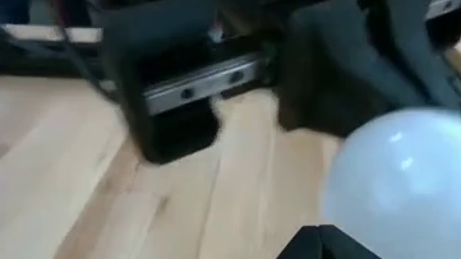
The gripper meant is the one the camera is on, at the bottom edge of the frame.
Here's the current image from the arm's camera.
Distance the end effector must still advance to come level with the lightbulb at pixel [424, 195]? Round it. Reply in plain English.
The forward offset of the lightbulb at pixel [424, 195] from the gripper's fingertips along the gripper's axis is 1 cm.
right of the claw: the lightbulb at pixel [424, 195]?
yes
